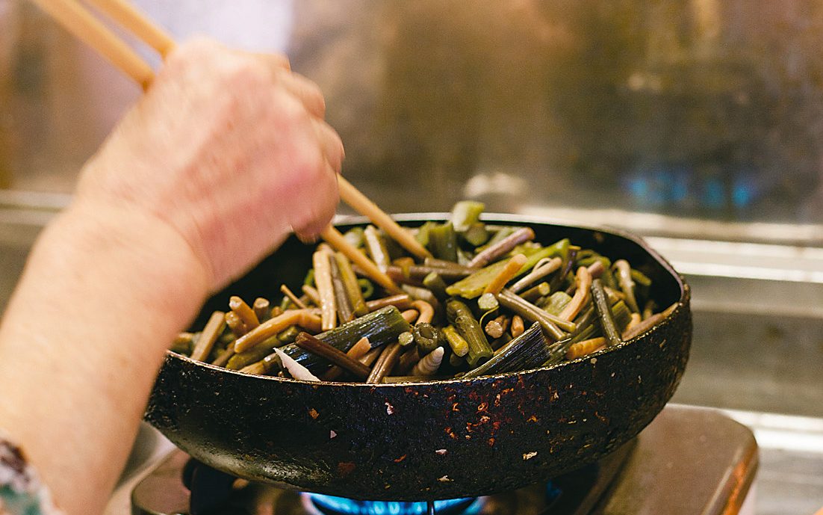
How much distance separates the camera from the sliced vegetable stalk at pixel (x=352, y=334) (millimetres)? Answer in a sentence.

Measured from the camera, the sliced vegetable stalk at pixel (x=352, y=334) is 590 mm away.

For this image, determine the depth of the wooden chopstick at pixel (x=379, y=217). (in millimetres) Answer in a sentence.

The distance from the camera to the wooden chopstick at pixel (x=379, y=217) is 658 mm.

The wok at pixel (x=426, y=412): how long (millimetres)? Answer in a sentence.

Based on the photo, the length of the wok at pixel (x=426, y=412) is estimated at 233 mm.

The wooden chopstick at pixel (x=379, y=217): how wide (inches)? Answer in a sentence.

Measured across, the wooden chopstick at pixel (x=379, y=217) comes to 0.3 in.

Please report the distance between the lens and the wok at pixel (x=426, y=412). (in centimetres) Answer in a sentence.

The estimated depth of the wok at pixel (x=426, y=412) from the camera is 51.2 cm.

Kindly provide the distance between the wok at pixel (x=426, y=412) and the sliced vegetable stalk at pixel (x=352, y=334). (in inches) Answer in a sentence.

Between the wok at pixel (x=426, y=412) and the sliced vegetable stalk at pixel (x=352, y=334), the distance is 3.6 in.

